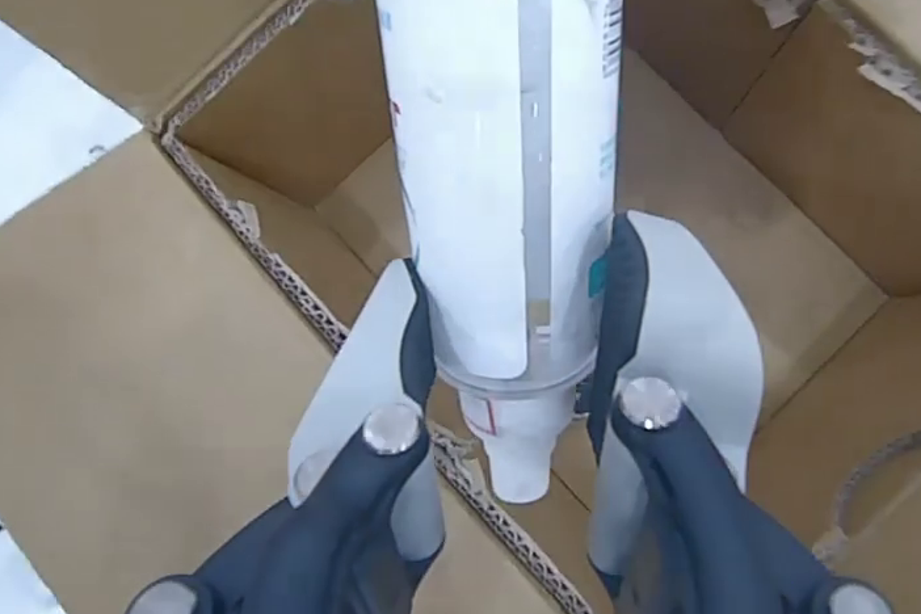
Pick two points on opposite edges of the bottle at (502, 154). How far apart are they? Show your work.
Actual size ≈ 3.6 cm
Endpoints: (396, 154), (615, 154)
Size in pixels = 615 - 396 = 219 px
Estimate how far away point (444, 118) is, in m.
0.094
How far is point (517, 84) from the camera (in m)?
0.091
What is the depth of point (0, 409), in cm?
22.0
